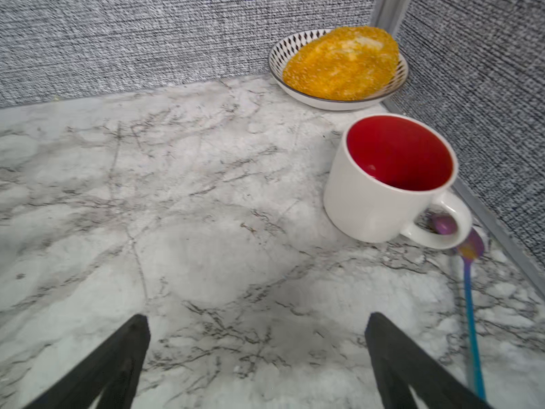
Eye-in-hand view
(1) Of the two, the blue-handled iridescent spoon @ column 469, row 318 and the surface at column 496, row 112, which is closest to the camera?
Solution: the blue-handled iridescent spoon @ column 469, row 318
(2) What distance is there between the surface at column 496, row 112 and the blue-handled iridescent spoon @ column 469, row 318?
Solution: 237 mm
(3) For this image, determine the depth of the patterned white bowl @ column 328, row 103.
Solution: 314 mm
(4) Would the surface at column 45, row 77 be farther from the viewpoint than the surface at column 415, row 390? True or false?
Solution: true
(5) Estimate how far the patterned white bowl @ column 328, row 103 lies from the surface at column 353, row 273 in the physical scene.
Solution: 212 mm
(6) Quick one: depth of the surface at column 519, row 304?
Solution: 210 mm
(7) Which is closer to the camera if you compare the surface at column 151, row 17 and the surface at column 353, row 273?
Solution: the surface at column 353, row 273
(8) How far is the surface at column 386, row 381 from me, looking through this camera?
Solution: 88 mm
